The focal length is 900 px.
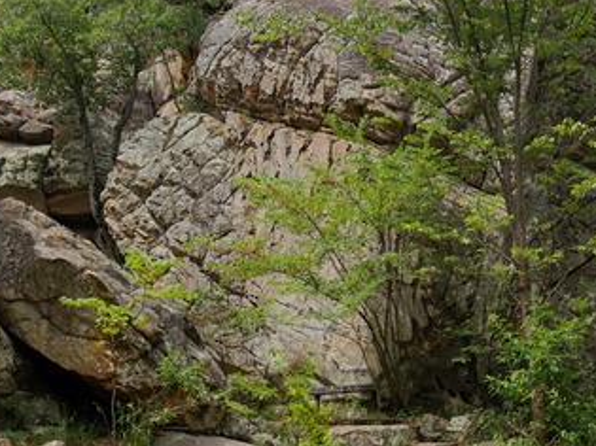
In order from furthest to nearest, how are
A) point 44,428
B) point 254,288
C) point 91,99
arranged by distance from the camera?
point 91,99 → point 254,288 → point 44,428

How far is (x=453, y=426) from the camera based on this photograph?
14433mm

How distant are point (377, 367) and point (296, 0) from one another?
852 centimetres

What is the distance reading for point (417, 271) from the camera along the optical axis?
1512 centimetres

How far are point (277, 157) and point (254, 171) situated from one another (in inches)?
21.1

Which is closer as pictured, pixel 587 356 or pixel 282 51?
pixel 587 356

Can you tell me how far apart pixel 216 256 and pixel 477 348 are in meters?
6.22

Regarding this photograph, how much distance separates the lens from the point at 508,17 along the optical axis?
13855mm

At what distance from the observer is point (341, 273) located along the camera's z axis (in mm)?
14232

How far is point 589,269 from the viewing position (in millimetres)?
15111

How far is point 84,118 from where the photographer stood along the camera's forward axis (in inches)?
885

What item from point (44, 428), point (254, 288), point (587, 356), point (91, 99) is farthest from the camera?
point (91, 99)

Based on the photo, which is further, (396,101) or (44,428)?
(396,101)

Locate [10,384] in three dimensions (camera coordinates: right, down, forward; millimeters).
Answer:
(-3337, 1891, 11469)

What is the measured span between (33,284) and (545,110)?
8.56 m

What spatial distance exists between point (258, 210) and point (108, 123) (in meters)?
7.24

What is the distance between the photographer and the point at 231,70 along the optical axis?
20495mm

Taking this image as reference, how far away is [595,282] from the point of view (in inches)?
555

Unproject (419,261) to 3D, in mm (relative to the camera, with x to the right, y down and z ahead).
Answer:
(2107, 675, 15572)

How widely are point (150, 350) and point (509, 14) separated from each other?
7.50 meters

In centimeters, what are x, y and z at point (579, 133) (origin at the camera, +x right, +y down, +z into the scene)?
(489, -155, 1510)

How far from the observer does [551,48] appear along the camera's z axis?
14001mm
